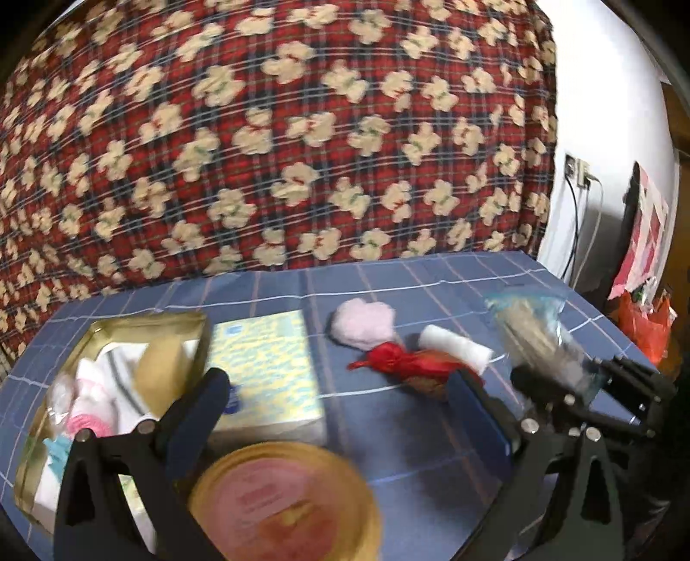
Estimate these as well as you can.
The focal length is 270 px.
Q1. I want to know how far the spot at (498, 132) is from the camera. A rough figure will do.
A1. I'd estimate 40 centimetres.

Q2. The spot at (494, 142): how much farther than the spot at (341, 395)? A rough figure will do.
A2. 17 centimetres more distance.

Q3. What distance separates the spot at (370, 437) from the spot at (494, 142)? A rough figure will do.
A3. Close to 58 centimetres.

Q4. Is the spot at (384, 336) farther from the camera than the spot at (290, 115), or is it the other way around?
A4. It would be the spot at (290, 115).

